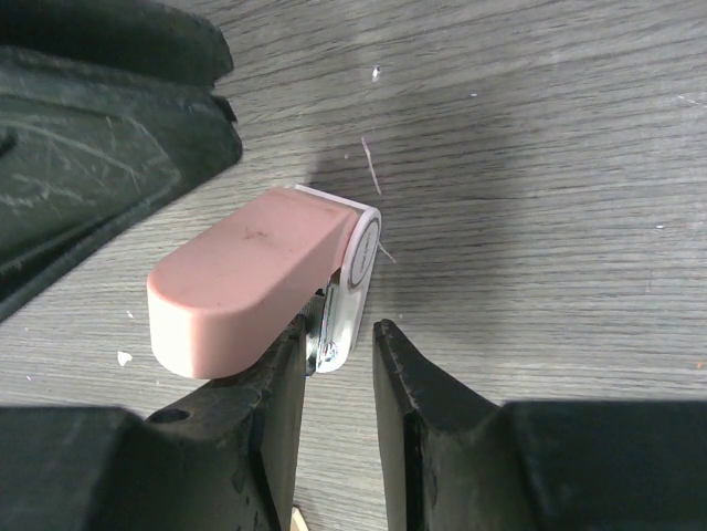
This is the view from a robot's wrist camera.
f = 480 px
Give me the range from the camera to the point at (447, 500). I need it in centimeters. 5.5 centimeters.
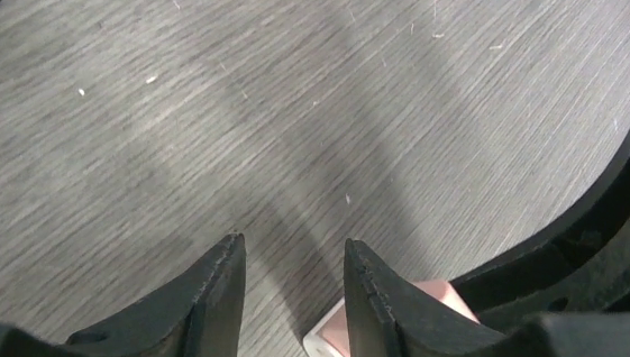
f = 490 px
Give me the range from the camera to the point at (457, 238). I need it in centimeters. 24.4 centimeters.
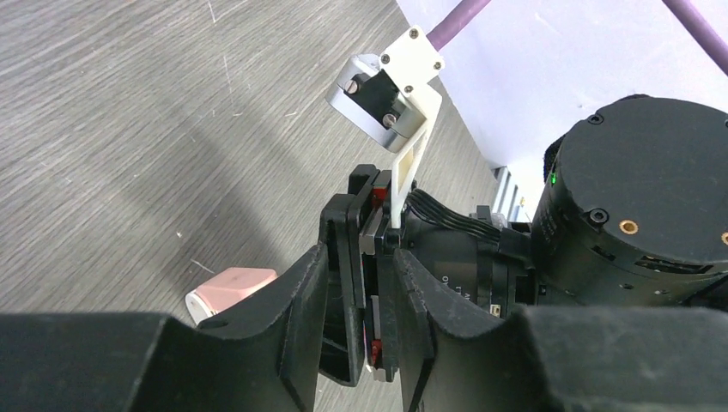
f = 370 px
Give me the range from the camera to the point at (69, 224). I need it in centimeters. 18.7 centimeters.
